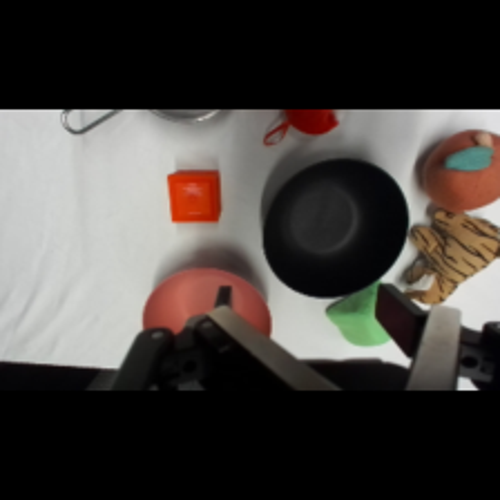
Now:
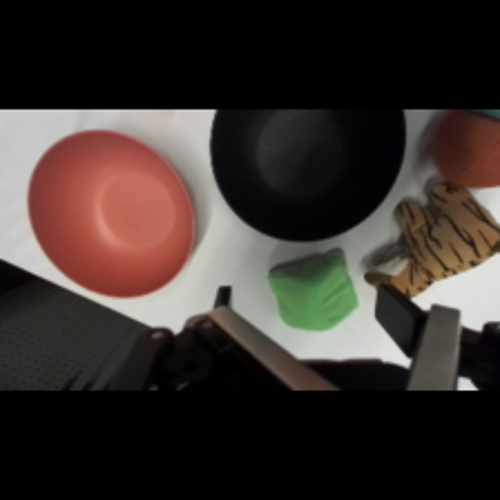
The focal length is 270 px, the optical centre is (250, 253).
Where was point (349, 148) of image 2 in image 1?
[360, 205]
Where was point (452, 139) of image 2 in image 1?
[439, 186]
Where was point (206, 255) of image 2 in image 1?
[274, 313]
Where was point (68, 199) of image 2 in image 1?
[164, 314]
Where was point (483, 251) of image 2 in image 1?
[489, 257]
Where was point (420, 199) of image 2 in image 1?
[426, 222]
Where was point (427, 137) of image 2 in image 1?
[417, 175]
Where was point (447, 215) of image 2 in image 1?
[453, 236]
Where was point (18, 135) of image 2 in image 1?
[110, 279]
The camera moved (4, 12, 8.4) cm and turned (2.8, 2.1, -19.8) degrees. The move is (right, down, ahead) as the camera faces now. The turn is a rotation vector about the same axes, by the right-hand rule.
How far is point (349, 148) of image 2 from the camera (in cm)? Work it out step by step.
Same point in image 1: (360, 205)
Lens distortion: small
Corrected for the turn = (360, 205) rotated by (-2.8, -2.1, 19.8) degrees = (356, 256)
Disparity in y = 256 - 148 = 108 px
Pixels from centre = 256 - 253 = 3 px
Depth = (focal length * move down - pixels from centre * move ahead) / disparity = (270 * 12 - 3 * 8.4) / 108 = (3240 - 25.2) / 108 = 3214.8 / 108 = 29.8 cm
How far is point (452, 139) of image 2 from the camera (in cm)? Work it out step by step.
Same point in image 1: (439, 186)
Lens distortion: small
Corrected for the turn = (439, 186) rotated by (-2.8, -2.1, 19.8) degrees = (433, 265)
Disparity in y = 265 - 139 = 126 px
Pixels from centre = 265 - 253 = 12 px
Depth = (focal length * move down - pixels from centre * move ahead) / disparity = (270 * 12 - 12 * 8.4) / 126 = (3240 - 100.8) / 126 = 3139.2 / 126 = 24.9 cm
